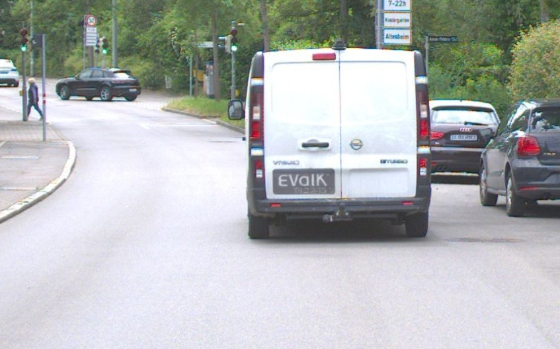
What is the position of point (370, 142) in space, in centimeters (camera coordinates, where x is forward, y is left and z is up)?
(2194, -87, 30)

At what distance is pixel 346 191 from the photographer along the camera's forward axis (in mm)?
21860

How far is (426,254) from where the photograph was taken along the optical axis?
2082 centimetres

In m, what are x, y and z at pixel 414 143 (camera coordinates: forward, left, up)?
(21.96, -1.31, 0.30)

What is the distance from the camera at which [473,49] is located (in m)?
78.0

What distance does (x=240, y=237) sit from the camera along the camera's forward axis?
2320 centimetres

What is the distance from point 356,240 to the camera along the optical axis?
895 inches

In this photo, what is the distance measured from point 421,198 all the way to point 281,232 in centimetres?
155

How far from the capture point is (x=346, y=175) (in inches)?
862

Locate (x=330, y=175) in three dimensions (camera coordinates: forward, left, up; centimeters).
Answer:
(2188, -49, -1)

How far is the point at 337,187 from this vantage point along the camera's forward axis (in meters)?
21.9

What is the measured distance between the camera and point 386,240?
74.2ft

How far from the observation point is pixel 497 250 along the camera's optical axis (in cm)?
2111
